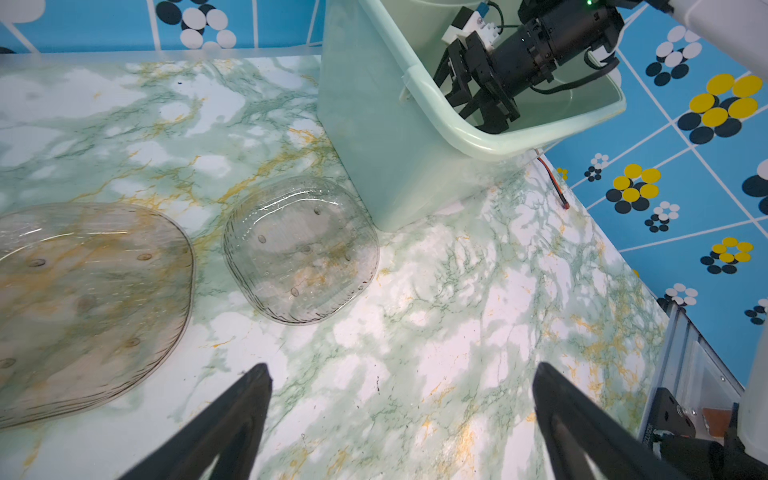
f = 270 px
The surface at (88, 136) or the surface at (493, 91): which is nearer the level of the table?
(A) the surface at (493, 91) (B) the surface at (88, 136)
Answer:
(B)
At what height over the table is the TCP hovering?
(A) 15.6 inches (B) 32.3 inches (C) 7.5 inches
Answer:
(C)
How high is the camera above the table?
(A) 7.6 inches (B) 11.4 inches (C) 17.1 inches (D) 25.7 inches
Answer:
(B)
